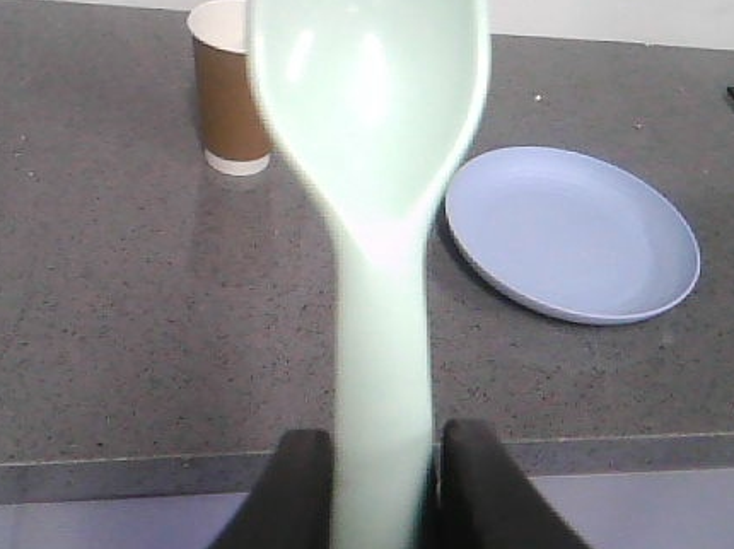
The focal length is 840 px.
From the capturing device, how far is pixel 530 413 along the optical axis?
0.601 m

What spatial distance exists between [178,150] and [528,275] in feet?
1.088

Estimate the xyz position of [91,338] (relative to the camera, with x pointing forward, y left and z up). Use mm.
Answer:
(592, 192, -45)

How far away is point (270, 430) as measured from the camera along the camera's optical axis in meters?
0.557

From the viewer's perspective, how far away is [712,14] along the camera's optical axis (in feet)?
3.448

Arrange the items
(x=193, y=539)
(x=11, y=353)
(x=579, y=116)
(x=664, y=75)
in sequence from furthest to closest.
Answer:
(x=664, y=75) → (x=579, y=116) → (x=193, y=539) → (x=11, y=353)

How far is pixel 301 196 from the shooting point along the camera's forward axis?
2.432 ft

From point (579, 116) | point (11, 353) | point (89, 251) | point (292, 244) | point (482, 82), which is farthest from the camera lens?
point (579, 116)

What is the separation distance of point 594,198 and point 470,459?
720 mm

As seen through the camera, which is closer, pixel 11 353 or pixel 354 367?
pixel 354 367

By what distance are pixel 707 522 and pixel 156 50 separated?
70.0 centimetres

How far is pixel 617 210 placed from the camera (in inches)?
30.53

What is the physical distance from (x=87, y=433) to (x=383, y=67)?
0.456 metres

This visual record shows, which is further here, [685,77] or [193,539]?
[685,77]

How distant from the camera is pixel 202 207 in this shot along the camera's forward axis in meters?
0.710

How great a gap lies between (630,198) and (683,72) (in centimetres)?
33.7

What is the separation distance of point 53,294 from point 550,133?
51.9 centimetres

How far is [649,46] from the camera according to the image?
1.058 m

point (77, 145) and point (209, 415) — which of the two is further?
point (77, 145)

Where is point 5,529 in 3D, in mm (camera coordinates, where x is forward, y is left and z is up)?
(568, 240, -170)

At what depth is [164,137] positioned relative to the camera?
77.3 centimetres

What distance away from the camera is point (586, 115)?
2.996ft

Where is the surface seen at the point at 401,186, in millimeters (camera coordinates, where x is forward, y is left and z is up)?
(130, -5, 14)
